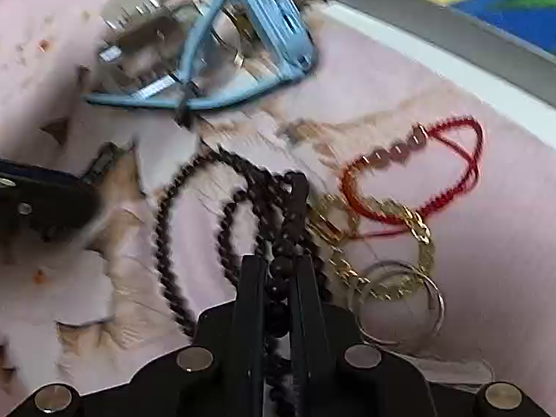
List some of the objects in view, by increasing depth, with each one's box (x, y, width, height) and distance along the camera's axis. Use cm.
1. silver ring bangle: [348, 260, 98, 93], 14.7 cm
2. gold chain bracelet: [309, 193, 126, 108], 16.2 cm
3. red string bracelet: [340, 116, 144, 122], 17.1 cm

